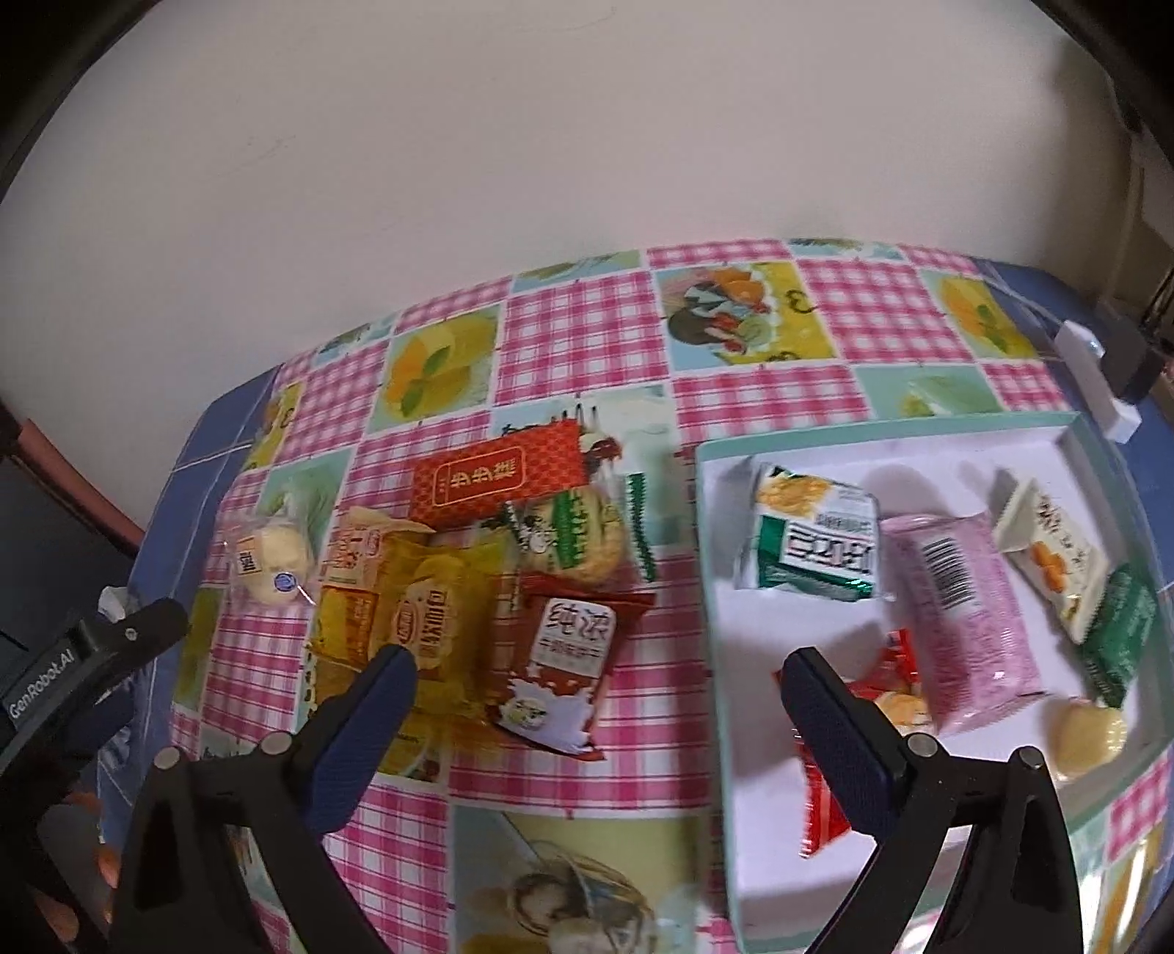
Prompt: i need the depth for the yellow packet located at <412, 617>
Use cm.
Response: About 18.5 cm

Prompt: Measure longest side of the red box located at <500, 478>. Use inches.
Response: About 4.4 in

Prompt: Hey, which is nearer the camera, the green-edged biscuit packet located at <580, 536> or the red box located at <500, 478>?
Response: The green-edged biscuit packet

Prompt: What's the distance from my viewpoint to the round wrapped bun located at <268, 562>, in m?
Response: About 0.241 m

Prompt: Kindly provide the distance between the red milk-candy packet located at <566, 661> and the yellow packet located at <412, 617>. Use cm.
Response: About 7.0 cm

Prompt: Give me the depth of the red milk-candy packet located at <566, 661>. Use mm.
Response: About 183 mm

